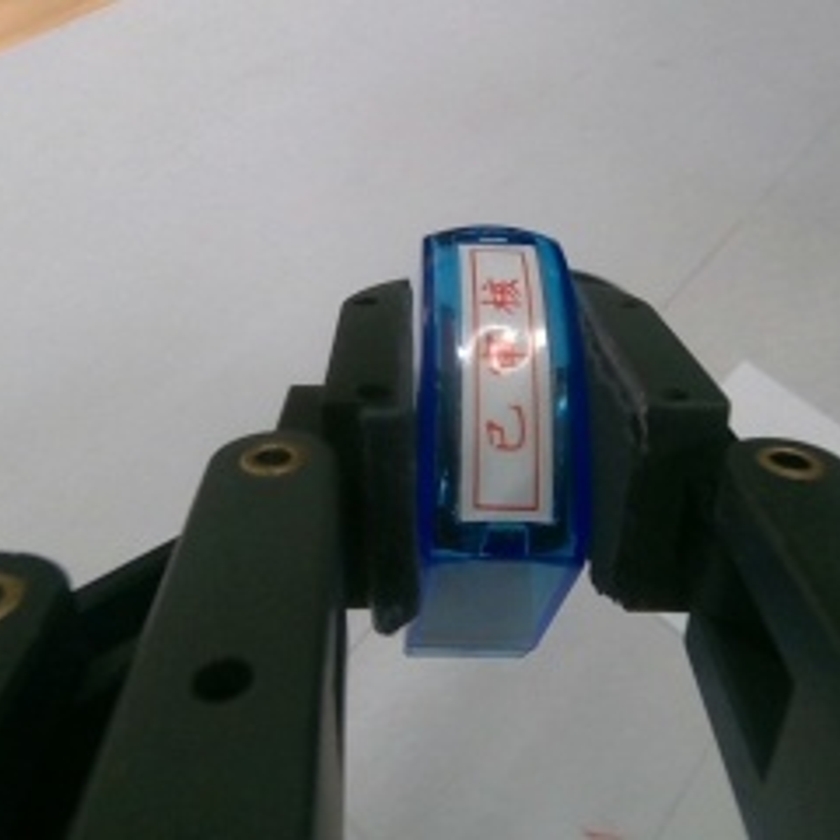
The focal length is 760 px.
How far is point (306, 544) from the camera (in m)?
0.067
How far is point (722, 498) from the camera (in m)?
0.079
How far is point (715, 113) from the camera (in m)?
0.365
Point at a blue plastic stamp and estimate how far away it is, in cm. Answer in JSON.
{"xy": [502, 369], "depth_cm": 10.0}
